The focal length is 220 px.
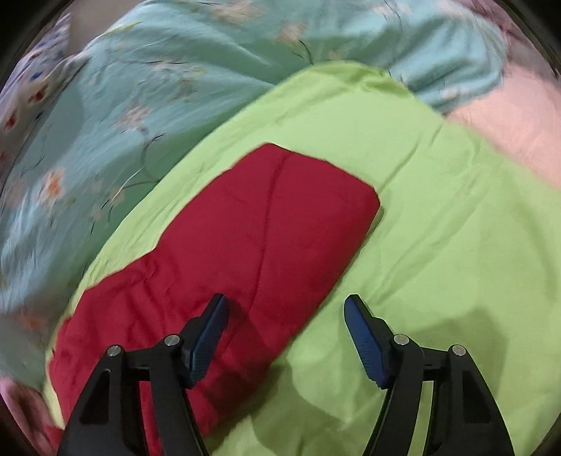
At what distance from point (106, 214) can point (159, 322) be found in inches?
9.20

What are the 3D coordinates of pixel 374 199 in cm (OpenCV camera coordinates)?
(5.7, -2.6, 12.6)

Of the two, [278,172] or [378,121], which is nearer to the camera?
[278,172]

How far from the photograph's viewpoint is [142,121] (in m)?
0.217

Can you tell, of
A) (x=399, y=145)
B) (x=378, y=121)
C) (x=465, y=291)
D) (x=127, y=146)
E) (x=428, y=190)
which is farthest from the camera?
(x=127, y=146)

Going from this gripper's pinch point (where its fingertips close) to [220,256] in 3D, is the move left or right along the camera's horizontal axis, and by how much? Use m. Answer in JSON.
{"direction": "left", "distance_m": 0.039}

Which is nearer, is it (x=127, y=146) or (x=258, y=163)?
(x=258, y=163)

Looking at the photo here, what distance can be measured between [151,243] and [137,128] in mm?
165

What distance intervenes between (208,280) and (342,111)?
0.214 metres

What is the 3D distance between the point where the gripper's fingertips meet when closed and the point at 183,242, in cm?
7.9

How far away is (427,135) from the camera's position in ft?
0.474

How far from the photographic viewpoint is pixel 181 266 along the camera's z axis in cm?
13.0

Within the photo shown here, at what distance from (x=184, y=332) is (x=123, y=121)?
0.988 ft

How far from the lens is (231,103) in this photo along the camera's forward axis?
256 mm

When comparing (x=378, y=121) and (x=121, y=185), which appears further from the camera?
(x=121, y=185)

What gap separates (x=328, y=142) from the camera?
0.184 metres

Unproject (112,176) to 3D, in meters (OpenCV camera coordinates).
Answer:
(-0.239, -0.090, 0.222)

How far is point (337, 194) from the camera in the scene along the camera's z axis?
0.408 feet

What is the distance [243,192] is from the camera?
14.3 cm

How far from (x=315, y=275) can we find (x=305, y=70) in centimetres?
29.4

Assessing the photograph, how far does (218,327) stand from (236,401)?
0.048m

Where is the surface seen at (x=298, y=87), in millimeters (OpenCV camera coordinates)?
(20, -209, 240)

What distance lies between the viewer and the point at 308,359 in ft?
0.345

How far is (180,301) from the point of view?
0.120 meters

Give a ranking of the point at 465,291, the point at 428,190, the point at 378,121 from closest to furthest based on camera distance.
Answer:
the point at 465,291, the point at 428,190, the point at 378,121

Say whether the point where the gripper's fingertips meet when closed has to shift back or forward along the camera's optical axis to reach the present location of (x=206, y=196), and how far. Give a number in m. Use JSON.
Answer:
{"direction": "forward", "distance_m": 0.024}

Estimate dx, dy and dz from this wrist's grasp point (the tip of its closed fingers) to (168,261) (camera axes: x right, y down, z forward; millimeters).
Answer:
(-85, -21, 11)
